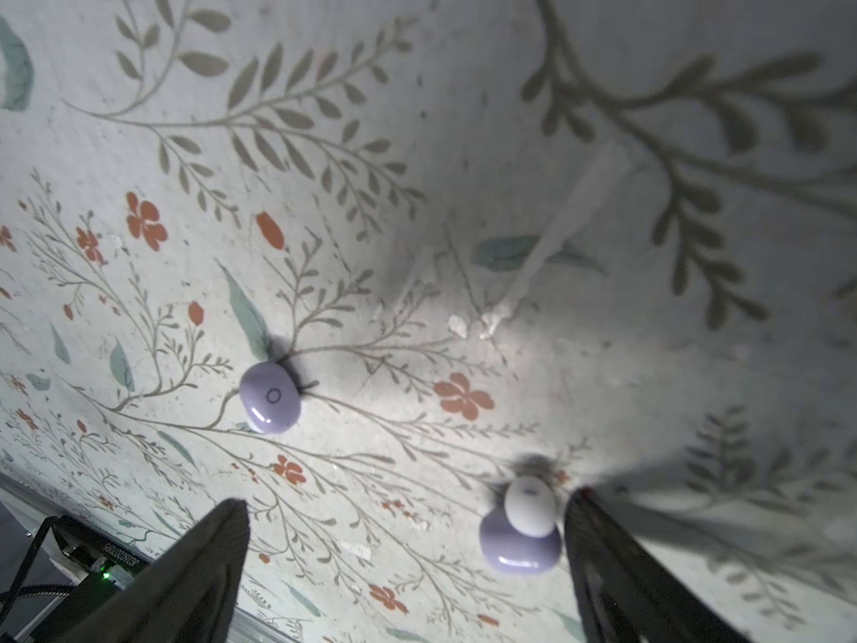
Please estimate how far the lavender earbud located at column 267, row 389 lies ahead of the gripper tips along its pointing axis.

About 2.2 cm

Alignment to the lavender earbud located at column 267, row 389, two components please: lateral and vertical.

Left by 4.2 cm / up by 2.3 cm

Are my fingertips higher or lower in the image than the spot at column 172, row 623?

Higher

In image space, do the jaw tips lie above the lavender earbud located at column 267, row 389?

No

